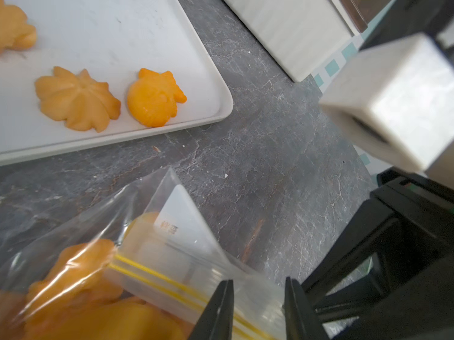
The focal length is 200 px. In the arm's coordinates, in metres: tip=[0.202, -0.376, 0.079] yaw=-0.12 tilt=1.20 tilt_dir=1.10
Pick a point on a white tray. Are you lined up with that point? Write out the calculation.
White tray: at (110, 37)
Spot straight below the gripper: (193, 301)
Error right in the image: about -0.111 m
Error up in the image: about 0.176 m
Image right, in the arm's axes = (cos(yaw), sin(yaw)) = (cos(-0.12), sin(-0.12)) = (0.993, -0.120)
Image up, in the arm's axes = (-sin(yaw), cos(yaw)) = (0.120, 0.993)
Move = error right * image right + error up * image up = -0.111 * (0.993, -0.120) + 0.176 * (0.120, 0.993) = (-0.089, 0.188) m
Goal = tip + move = (0.202, -0.376) + (-0.089, 0.188) = (0.113, -0.188) m
Distance to move = sqrt((-0.089)^2 + 0.188^2) = 0.208 m
Lined up (within 0.02 m)? 0.208 >= 0.02, so no
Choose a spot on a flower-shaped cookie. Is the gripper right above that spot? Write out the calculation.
Flower-shaped cookie: at (77, 100)
Spot straight below the gripper: (193, 301)
Error right in the image: about -0.102 m
Error up in the image: about 0.096 m
Image right, in the arm's axes = (cos(yaw), sin(yaw)) = (cos(-0.12), sin(-0.12)) = (0.993, -0.120)
Image up, in the arm's axes = (-sin(yaw), cos(yaw)) = (0.120, 0.993)
Move = error right * image right + error up * image up = -0.102 * (0.993, -0.120) + 0.096 * (0.120, 0.993) = (-0.090, 0.108) m
Goal = tip + move = (0.202, -0.376) + (-0.090, 0.108) = (0.112, -0.268) m
Distance to move = sqrt((-0.090)^2 + 0.108^2) = 0.141 m
Lined up (within 0.02 m)? 0.141 >= 0.02, so no
